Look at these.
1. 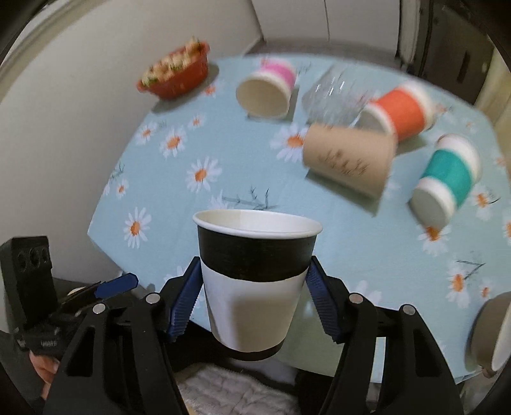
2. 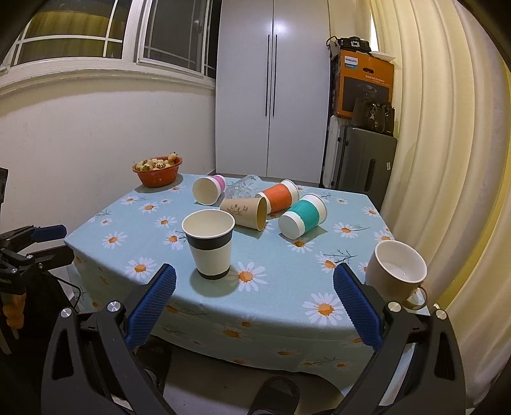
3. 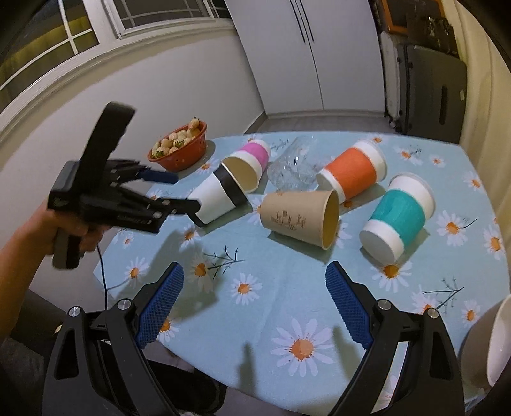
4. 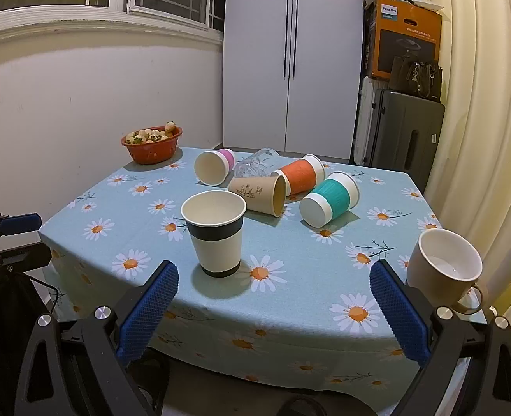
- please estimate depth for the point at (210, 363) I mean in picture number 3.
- Looking through the camera, the point at (210, 363) is about 174 mm away.
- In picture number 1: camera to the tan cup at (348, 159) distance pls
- The distance from the camera to the tan cup at (348, 159) is 155 mm.
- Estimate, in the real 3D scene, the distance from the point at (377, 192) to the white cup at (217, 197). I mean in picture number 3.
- The vector from the point at (377, 192) to the white cup at (217, 197) has a length of 246 mm.
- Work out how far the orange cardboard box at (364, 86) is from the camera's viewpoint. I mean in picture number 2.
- In camera coordinates, the orange cardboard box at (364, 86) has a depth of 1023 mm.
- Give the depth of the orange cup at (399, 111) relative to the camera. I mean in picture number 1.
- The camera is separated from the orange cup at (399, 111) by 152 mm.
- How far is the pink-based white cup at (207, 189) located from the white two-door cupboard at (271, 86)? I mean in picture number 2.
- The straight-line distance between the pink-based white cup at (207, 189) and the white two-door cupboard at (271, 86) is 1409 mm.
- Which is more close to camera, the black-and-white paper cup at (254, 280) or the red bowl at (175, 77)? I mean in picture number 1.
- Of the red bowl at (175, 77) and the black-and-white paper cup at (254, 280), the one nearer the lens is the black-and-white paper cup.
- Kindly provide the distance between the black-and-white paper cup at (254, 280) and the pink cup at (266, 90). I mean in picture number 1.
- The 3D distance between the black-and-white paper cup at (254, 280) and the pink cup at (266, 90) comes to 227 mm.
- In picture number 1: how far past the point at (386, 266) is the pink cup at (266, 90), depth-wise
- The pink cup at (266, 90) sits deeper in the scene than the point at (386, 266), by 54 mm.
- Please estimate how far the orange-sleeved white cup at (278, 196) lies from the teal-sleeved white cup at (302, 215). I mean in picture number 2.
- Measured point to point, the orange-sleeved white cup at (278, 196) and the teal-sleeved white cup at (302, 215) are 102 mm apart.
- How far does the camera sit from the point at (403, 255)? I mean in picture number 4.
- Seen from the camera, the point at (403, 255) lies at a depth of 313 mm.
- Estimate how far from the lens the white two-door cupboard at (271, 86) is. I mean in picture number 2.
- In camera coordinates, the white two-door cupboard at (271, 86) has a depth of 1428 mm.
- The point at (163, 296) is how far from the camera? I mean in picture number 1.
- The point at (163, 296) sits 79 mm from the camera.
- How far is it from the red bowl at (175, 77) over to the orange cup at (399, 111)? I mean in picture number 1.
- The actual distance between the red bowl at (175, 77) and the orange cup at (399, 111) is close to 370 mm.
